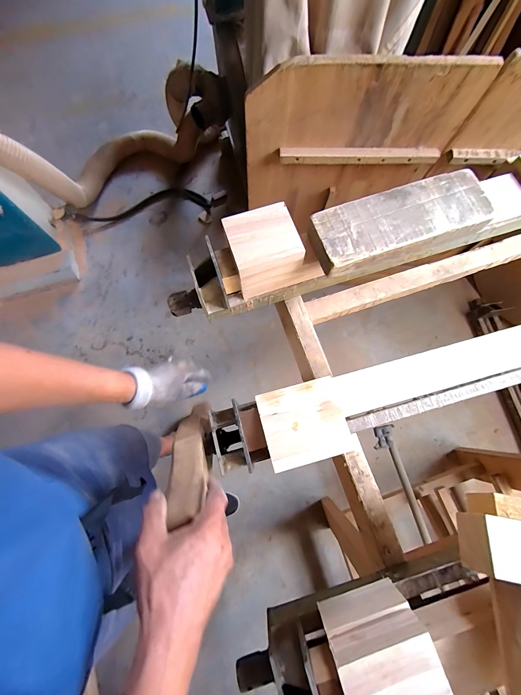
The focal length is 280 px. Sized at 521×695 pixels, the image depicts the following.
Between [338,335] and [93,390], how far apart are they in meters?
1.121

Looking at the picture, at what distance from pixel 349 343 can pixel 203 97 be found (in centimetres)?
128.4

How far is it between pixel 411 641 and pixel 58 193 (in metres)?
1.849

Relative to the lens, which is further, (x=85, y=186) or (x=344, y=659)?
(x=85, y=186)

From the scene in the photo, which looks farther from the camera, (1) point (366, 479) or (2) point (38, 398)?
(1) point (366, 479)

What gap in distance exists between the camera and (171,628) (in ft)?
0.812

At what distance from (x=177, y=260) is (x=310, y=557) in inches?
58.83

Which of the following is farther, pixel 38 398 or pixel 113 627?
pixel 113 627

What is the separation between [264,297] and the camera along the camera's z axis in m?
0.573

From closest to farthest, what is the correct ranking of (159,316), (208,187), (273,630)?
(273,630) → (159,316) → (208,187)

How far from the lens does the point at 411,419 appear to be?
123.3 centimetres

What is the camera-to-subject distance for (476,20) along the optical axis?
40.01 inches

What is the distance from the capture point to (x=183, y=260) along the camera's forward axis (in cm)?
150.9

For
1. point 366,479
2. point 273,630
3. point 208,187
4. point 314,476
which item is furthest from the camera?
point 208,187

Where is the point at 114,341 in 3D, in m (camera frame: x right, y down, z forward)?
(-0.711, -0.028, 1.374)

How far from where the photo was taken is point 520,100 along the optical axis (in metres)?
0.575

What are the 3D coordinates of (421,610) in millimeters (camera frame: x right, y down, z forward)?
(237, 388, 417)

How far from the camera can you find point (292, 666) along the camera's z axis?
375mm

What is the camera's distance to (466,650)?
0.358m

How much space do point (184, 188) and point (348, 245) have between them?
1473mm

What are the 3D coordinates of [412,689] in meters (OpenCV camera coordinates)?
(0.171, 0.384, 0.318)

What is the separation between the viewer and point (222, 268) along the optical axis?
50.6 cm

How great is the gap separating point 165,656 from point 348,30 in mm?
1047
